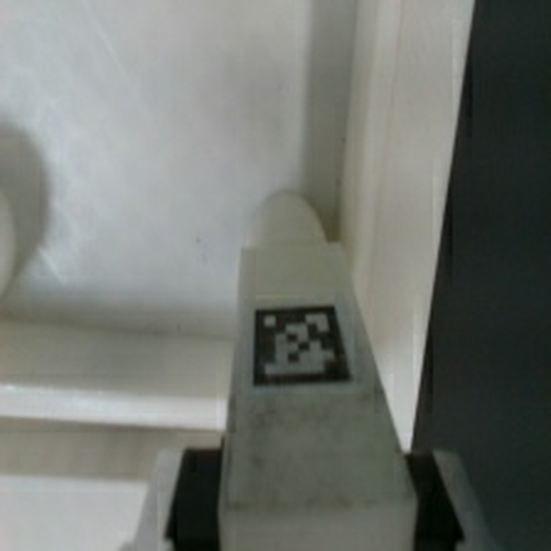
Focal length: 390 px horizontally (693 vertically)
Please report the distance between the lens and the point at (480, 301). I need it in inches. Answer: Approximately 6.3 in.
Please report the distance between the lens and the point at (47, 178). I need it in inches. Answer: Approximately 5.4 in.
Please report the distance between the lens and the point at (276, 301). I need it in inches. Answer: Approximately 3.5 in.
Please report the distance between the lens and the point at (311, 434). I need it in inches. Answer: Approximately 2.6 in.
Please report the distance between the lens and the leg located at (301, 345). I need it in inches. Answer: Approximately 3.1 in.
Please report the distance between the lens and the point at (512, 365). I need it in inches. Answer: Approximately 6.6 in.
